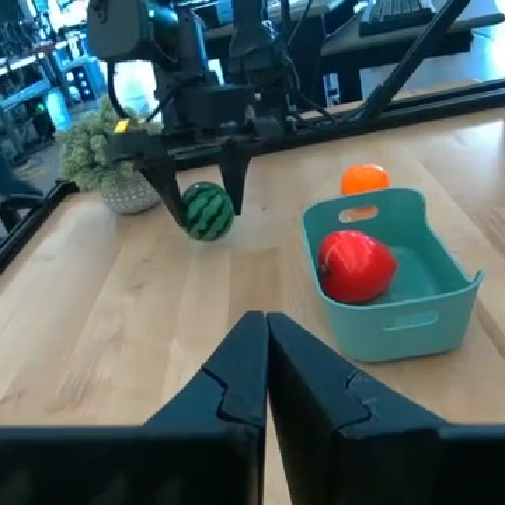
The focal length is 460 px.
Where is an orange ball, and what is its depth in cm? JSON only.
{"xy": [365, 177], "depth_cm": 48.4}
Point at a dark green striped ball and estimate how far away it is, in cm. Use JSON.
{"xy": [209, 202], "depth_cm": 45.9}
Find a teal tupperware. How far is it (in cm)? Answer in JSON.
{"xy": [411, 323], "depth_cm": 28.4}
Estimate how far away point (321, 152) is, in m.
0.66
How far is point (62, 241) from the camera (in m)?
0.60
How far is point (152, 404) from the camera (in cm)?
32.9
